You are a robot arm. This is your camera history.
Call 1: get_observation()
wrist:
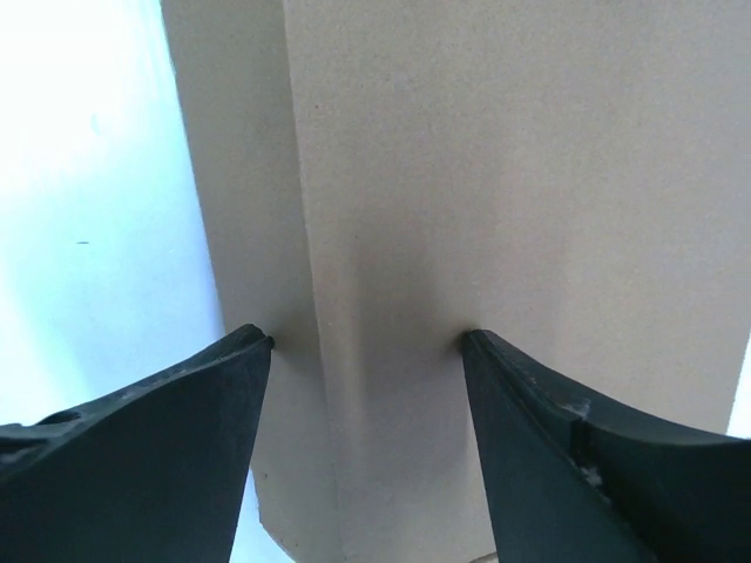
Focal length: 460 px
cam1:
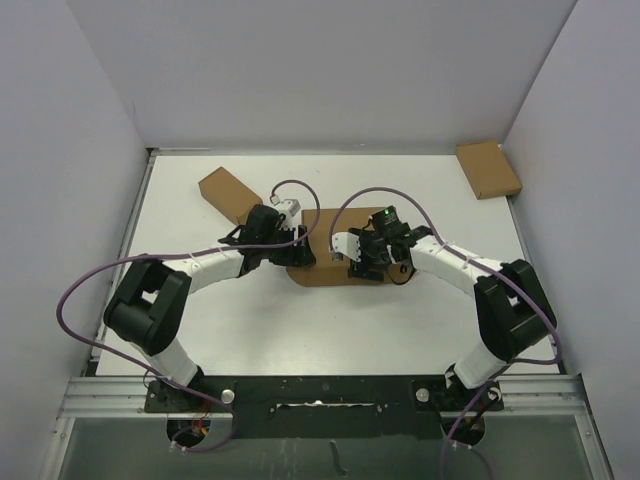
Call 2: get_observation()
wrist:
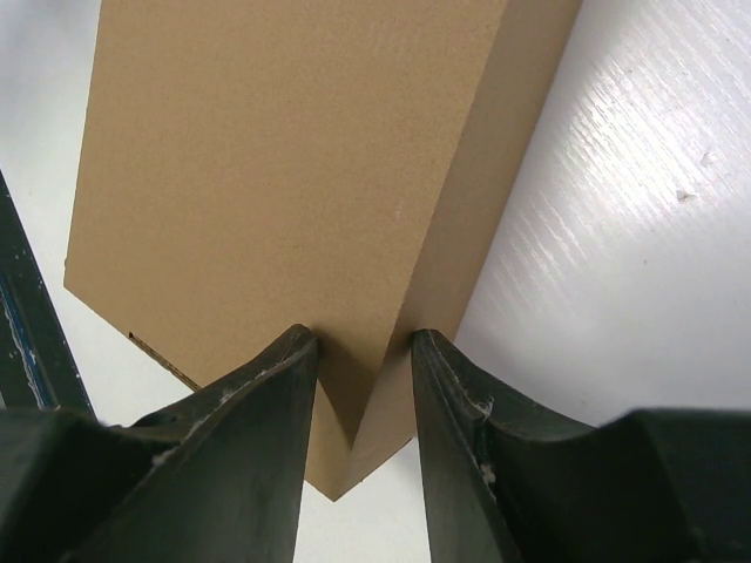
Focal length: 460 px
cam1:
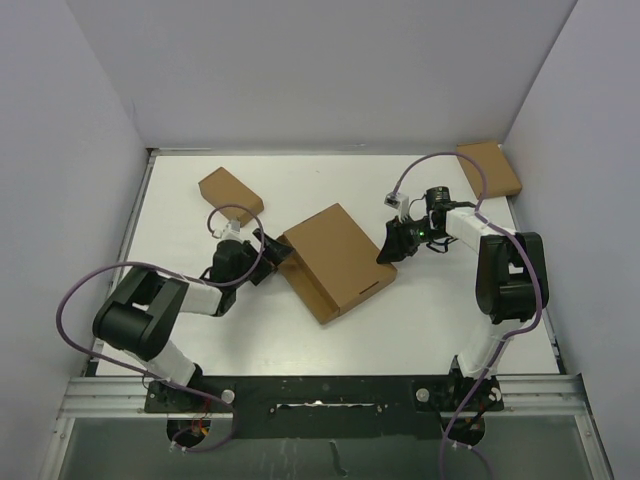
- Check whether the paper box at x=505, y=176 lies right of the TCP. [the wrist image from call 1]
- yep
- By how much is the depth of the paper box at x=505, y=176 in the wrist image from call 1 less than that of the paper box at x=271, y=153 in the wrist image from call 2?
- 3.2 cm
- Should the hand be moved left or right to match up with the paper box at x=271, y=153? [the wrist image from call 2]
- left
